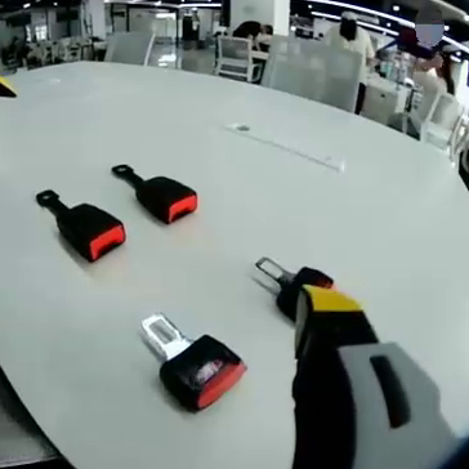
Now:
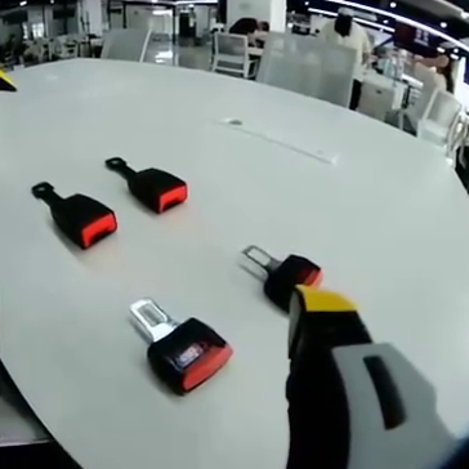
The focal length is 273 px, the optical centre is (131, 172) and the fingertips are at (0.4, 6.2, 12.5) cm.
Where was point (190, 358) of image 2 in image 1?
[205, 377]
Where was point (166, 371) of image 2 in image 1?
[180, 390]
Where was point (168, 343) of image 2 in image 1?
[181, 361]
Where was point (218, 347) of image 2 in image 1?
[233, 364]
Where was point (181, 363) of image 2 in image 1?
[195, 383]
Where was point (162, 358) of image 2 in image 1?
[177, 377]
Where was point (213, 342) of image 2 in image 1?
[228, 359]
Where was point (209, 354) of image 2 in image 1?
[224, 372]
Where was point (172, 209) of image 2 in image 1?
[181, 219]
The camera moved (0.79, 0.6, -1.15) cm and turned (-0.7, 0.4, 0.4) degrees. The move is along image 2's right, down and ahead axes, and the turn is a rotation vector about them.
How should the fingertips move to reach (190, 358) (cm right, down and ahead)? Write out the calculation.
Match in image 1: (205, 377)
Lens distortion: too large to triangulate
Depth ≈ 15.0 cm
Right of the camera ≈ 4.0 cm
Down from the camera ≈ 12.7 cm
From the fingertips = (right, down, depth) - fingertips = (4.0, 12.7, 15.0) - (0.4, 6.2, 12.5) = (3.6, 6.5, 2.5) cm
Is that point where the fingertips would close? no
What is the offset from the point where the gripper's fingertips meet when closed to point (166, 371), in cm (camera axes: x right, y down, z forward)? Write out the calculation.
Match in image 1: (180, 390)
Lens distortion: too large to triangulate
Depth ≈ 14.9 cm
Right of the camera ≈ 2.4 cm
Down from the camera ≈ 13.7 cm
From the fingertips = (right, down, depth) - fingertips = (2.4, 13.7, 14.9) - (0.4, 6.2, 12.5) = (2.0, 7.5, 2.4) cm
Is that point where the fingertips would close? no
